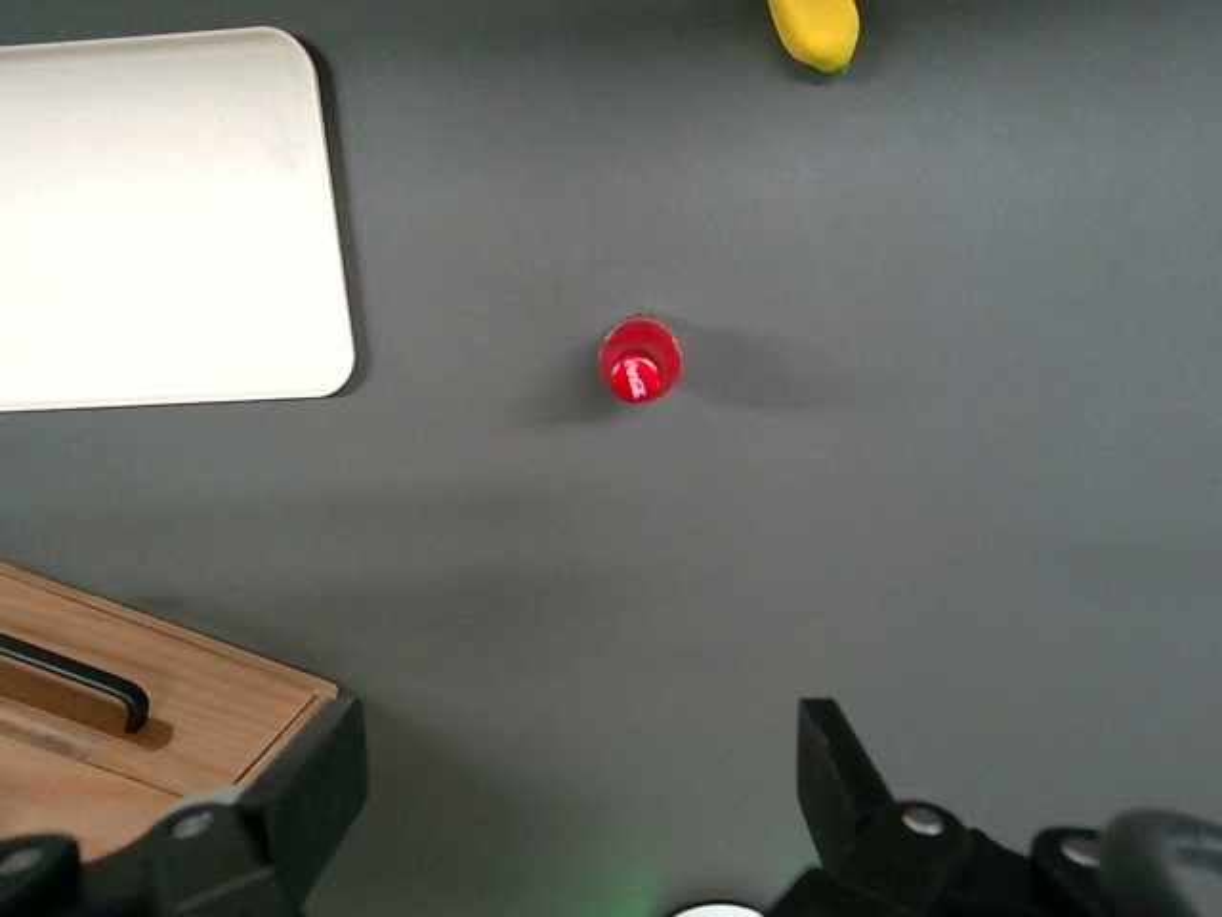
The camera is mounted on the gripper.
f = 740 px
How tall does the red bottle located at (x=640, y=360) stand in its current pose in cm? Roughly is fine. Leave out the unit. 16
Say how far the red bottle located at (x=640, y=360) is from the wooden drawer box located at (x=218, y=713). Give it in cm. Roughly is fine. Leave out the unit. 44
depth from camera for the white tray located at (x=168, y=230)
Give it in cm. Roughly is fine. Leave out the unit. 56
